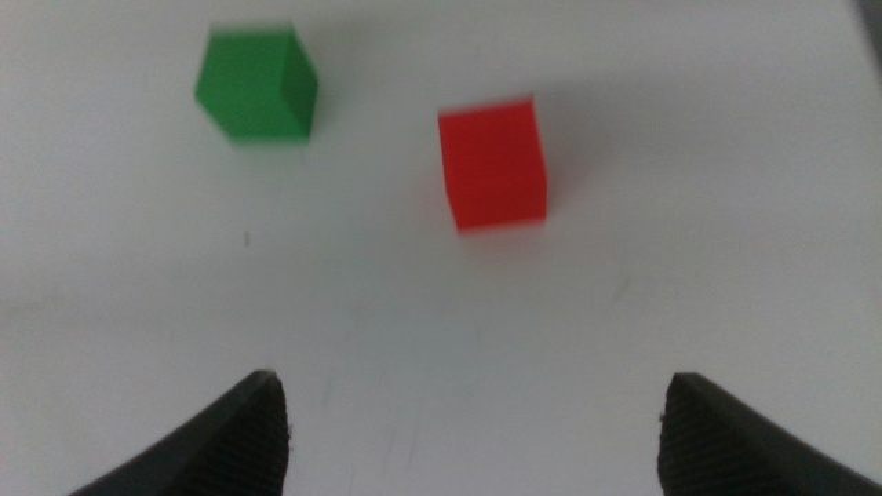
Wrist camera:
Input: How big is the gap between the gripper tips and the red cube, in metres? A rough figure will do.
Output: 0.19 metres
